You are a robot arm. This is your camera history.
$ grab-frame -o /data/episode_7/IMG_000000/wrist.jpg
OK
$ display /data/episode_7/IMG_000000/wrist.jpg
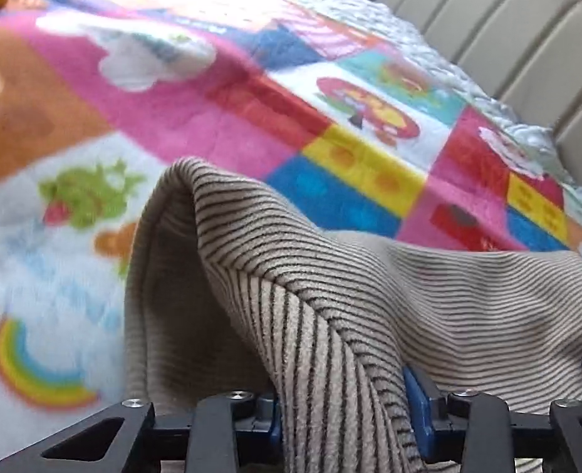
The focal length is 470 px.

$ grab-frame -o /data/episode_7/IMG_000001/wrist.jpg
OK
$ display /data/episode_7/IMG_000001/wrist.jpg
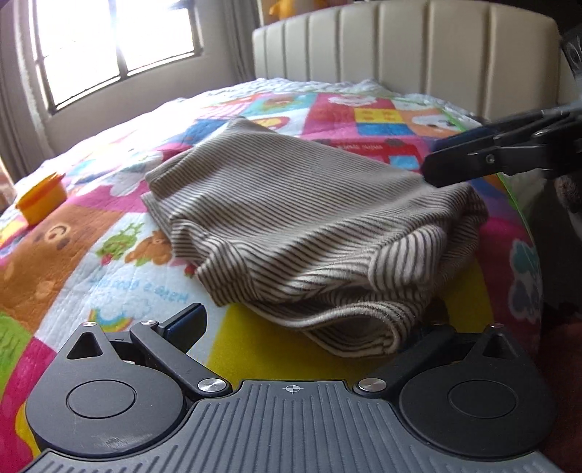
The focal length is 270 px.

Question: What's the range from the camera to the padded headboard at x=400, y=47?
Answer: 60.7 centimetres

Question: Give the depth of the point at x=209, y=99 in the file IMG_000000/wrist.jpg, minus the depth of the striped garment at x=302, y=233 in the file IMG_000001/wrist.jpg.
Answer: 20.8 centimetres

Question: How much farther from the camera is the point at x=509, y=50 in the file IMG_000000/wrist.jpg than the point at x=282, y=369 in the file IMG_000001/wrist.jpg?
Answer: 78.0 centimetres

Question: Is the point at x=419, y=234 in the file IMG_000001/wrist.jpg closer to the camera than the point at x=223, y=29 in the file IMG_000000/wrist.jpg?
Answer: yes

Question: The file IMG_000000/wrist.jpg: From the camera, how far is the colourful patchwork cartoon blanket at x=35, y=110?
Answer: 25.7 centimetres

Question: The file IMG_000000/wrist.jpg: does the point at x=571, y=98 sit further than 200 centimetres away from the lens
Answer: no

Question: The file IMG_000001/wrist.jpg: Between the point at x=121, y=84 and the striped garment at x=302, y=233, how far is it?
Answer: 225.3 centimetres

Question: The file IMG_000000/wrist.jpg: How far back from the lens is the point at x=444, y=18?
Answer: 111.8 centimetres

